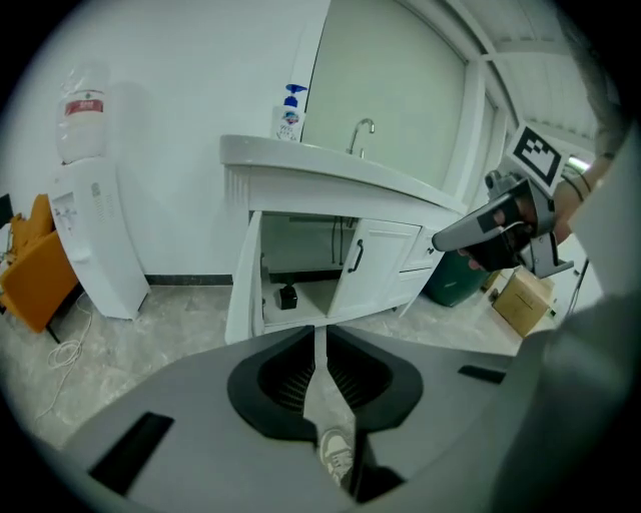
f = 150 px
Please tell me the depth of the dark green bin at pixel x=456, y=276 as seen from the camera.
Its depth is about 85.2 cm.

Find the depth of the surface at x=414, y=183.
Looks like 36.5 cm.

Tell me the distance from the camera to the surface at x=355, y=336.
Its depth is about 8.9 cm.

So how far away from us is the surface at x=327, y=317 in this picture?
About 66.1 cm.

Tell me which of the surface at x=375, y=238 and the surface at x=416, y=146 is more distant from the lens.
The surface at x=416, y=146 is more distant.

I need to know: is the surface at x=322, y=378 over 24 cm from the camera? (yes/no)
Yes

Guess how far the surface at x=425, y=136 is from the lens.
Estimated at 91.9 cm.

